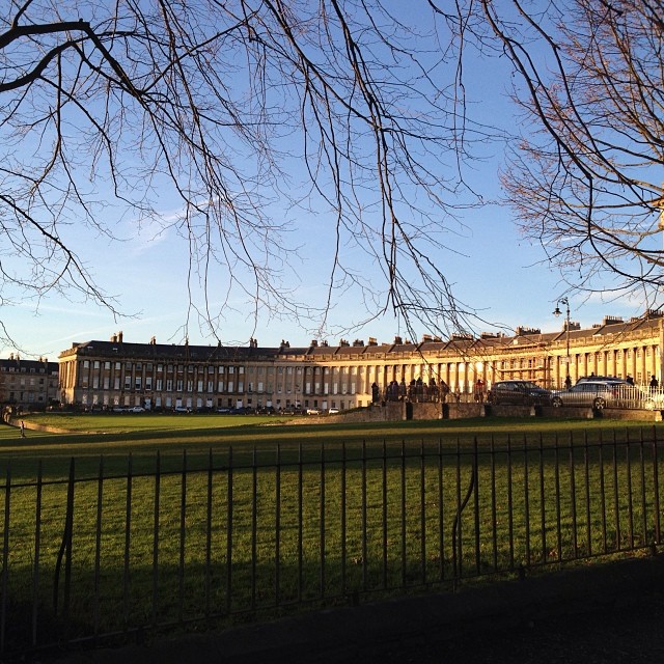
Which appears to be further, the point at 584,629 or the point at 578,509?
the point at 578,509

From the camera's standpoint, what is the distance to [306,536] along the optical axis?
8.94 metres

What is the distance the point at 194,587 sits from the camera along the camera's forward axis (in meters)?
6.82

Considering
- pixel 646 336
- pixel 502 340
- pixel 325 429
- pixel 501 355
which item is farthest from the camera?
pixel 646 336

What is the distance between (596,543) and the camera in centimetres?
812

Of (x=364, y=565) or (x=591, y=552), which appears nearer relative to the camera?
(x=364, y=565)

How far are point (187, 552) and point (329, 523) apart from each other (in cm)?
207

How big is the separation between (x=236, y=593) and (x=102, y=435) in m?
31.7

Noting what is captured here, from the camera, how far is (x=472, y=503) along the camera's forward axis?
10773 mm

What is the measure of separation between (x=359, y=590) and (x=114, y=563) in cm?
356

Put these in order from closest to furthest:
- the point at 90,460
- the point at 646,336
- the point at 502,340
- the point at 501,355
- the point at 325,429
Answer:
1. the point at 502,340
2. the point at 501,355
3. the point at 90,460
4. the point at 325,429
5. the point at 646,336

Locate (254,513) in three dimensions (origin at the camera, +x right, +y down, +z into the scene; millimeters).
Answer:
(-611, 1431, 5523)

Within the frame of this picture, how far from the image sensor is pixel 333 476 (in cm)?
1423

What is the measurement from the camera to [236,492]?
12.6 meters

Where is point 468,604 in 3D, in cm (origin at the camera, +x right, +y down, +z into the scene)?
(109, 217, 557)

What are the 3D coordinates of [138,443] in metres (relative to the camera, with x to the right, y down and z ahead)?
(-7.28, 4.19, 26.28)

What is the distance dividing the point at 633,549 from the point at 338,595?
3.45 meters

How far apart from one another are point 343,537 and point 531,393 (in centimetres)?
3560

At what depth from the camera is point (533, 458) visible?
51.4 feet

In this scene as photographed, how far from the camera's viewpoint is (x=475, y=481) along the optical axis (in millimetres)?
6457

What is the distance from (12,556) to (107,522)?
1.97m

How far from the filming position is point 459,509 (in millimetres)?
5969

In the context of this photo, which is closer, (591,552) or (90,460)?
(591,552)
